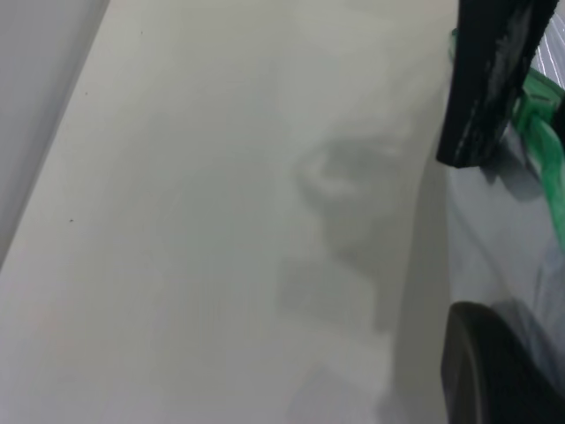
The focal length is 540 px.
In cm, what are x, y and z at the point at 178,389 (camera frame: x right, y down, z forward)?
(-4.9, 7.6, 24.2)

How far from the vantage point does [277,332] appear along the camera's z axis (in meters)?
0.246

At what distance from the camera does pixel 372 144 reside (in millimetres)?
286

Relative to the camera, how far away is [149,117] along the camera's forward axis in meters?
0.323

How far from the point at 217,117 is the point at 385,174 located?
0.342 ft

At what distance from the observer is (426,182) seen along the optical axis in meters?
0.270

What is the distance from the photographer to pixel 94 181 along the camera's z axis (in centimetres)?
30.6

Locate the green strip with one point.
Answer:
[544,106]

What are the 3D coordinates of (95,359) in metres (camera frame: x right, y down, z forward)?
(-0.090, 0.066, 0.254)

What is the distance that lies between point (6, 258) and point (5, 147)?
0.079m

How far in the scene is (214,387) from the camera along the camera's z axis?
24.0 cm

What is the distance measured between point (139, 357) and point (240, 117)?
0.142 metres

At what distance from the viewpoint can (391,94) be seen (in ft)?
0.982

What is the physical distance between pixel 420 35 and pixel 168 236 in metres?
0.184

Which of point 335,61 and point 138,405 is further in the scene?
point 335,61

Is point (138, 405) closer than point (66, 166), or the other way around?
point (138, 405)

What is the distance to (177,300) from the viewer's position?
0.860 ft
